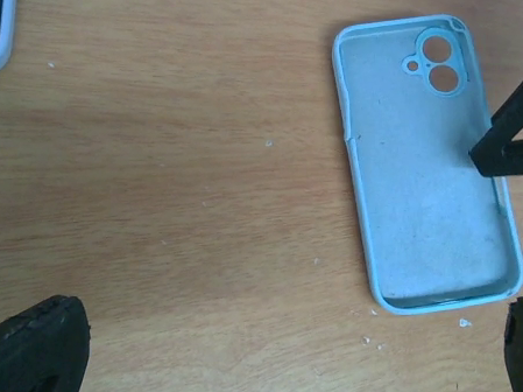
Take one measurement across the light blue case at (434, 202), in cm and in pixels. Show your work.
Physical size ≈ 15.8 cm
Edges: (402, 20), (453, 308)
Size in the image = √((453 - 402)² + (308 - 20)²) = 292 px
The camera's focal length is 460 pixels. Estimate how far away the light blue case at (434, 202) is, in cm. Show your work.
Distance from the camera = focal length × physical size / size in the image = 460 × 15.8 / 292 = 24.9 cm
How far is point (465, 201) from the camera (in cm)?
24.8
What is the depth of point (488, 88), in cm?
30.4
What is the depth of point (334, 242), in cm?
22.7
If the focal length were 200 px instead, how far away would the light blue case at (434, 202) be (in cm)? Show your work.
Distance from the camera = focal length × physical size / size in the image = 200 × 15.8 / 292 = 10.8 cm
